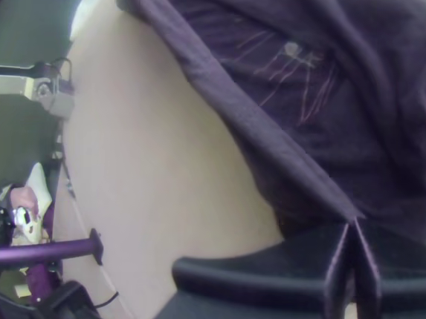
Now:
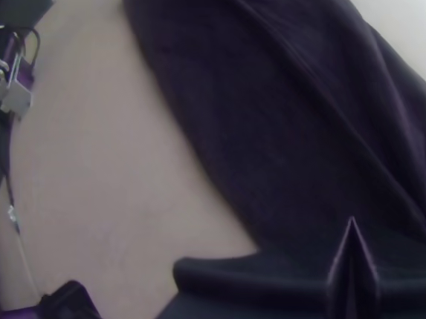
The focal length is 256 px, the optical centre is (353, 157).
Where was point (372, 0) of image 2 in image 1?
out of view
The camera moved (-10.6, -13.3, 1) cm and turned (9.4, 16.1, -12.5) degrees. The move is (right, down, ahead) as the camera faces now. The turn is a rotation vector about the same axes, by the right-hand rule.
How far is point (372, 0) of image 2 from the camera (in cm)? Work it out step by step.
In image 1: out of view, so can't triangulate
Depth: about 28.1 cm
